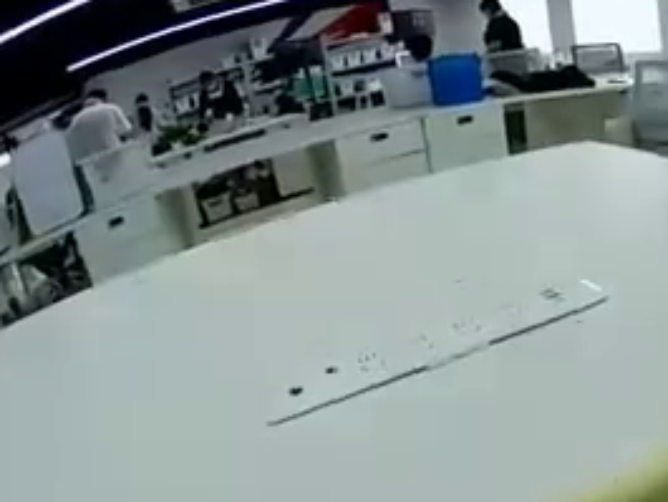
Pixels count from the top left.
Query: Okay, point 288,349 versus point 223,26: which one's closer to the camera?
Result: Point 288,349.
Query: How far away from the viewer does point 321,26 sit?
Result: 645.9cm.
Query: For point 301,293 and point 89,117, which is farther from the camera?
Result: Point 89,117.
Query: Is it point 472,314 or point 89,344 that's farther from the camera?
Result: Point 89,344.
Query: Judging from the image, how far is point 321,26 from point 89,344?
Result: 653.5cm.
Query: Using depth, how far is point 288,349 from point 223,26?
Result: 677.7cm.
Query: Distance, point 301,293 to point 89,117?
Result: 407.9cm.
